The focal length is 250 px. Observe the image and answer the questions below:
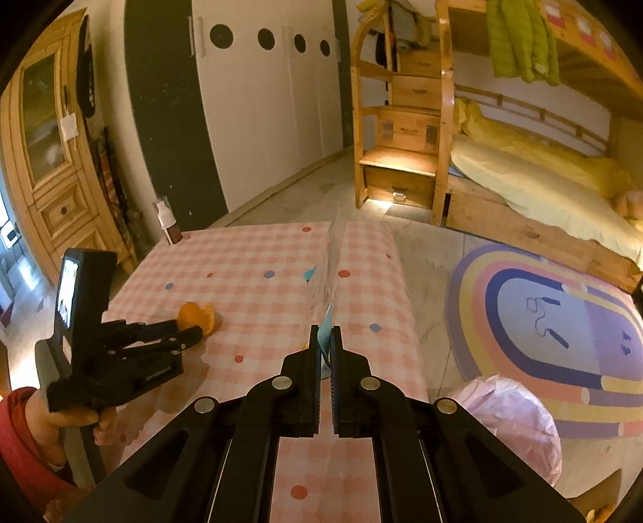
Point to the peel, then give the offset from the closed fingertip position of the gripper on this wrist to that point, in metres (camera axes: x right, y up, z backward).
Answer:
(198, 318), offset (-0.136, -0.011, -0.108)

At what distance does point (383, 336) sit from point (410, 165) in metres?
1.15

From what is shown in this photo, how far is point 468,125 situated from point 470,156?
0.82 m

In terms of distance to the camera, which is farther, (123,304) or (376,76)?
(376,76)

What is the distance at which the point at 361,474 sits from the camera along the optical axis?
0.460 ft

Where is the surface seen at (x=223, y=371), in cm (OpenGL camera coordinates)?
(-10.0, -9.6, -21.7)

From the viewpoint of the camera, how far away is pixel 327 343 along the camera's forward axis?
118mm

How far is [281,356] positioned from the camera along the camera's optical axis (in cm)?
22.9

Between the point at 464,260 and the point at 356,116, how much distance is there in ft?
2.80

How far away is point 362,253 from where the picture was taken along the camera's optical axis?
34.9 centimetres

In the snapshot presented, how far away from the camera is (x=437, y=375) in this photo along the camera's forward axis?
1.973ft

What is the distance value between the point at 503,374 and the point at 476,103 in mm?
2160

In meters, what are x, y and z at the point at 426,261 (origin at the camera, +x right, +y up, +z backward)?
(0.427, 0.050, -0.977)

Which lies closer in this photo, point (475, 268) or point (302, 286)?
point (302, 286)

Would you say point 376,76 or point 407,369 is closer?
point 407,369

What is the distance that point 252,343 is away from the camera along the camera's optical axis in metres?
0.24

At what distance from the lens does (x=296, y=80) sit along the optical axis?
1.38 metres

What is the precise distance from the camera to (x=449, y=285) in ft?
2.83
